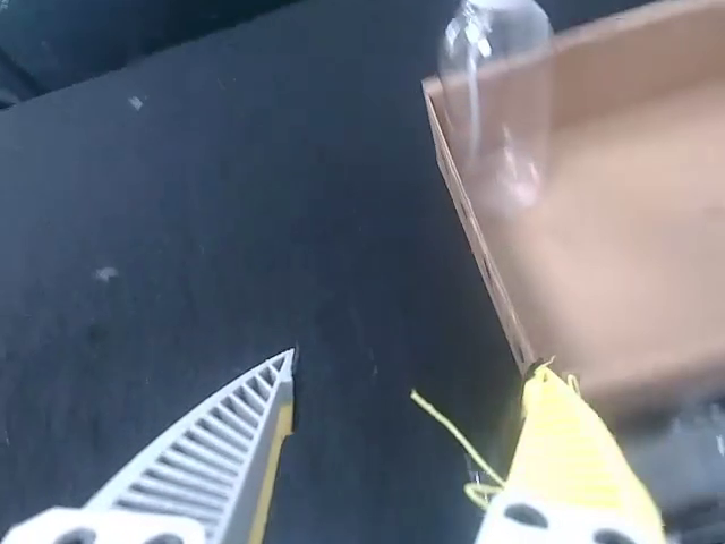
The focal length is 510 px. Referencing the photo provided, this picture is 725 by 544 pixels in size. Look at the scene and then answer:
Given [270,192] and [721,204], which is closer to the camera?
[721,204]

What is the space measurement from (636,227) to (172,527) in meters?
0.225

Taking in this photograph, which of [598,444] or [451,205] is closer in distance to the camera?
[598,444]

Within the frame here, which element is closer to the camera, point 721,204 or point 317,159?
point 721,204

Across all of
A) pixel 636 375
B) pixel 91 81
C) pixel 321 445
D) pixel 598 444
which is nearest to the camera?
pixel 598 444

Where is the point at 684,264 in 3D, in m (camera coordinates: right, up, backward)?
(0.140, 0.000, -0.216)

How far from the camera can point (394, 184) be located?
0.280 metres

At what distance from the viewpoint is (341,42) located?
1.178 ft

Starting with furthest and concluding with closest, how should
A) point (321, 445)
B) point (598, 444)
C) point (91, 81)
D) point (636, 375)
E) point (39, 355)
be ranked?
point (91, 81) → point (39, 355) → point (321, 445) → point (636, 375) → point (598, 444)

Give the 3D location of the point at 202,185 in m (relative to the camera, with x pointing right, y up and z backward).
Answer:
(-0.092, 0.050, -0.322)

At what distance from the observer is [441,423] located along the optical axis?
209mm

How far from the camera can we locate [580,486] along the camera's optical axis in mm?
83

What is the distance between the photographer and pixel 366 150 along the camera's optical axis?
0.300 meters

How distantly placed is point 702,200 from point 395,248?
0.138 meters

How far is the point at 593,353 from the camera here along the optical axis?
0.684ft

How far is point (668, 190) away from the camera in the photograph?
235 millimetres

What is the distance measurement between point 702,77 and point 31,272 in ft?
1.278

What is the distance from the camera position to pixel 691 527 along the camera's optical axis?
170mm

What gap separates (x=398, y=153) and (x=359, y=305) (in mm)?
97

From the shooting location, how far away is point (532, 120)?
233 mm

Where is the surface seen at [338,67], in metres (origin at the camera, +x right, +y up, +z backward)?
(-0.008, 0.133, -0.347)

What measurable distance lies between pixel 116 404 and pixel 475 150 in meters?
0.215

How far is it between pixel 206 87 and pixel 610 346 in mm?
312
